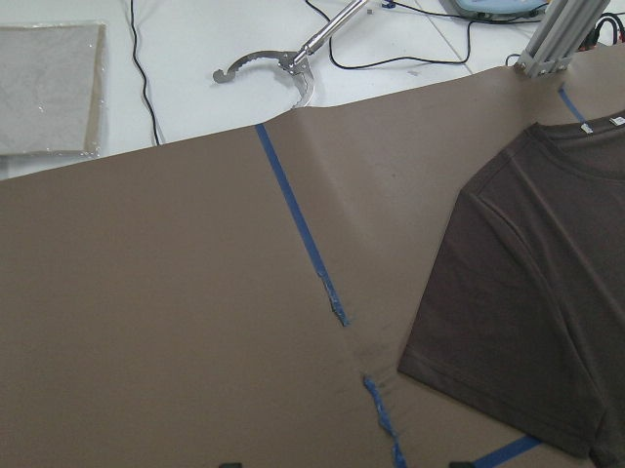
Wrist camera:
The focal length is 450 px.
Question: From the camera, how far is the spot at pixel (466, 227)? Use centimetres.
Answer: 48.0 cm.

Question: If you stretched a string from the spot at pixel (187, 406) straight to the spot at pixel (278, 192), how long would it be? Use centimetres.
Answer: 22.5 cm.

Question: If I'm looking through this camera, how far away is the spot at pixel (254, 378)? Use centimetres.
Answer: 38.5 cm.

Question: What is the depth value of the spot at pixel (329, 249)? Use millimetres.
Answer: 452 mm.

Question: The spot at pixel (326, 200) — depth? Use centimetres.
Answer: 48.0 cm.

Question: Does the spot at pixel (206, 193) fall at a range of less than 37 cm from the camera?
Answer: No.

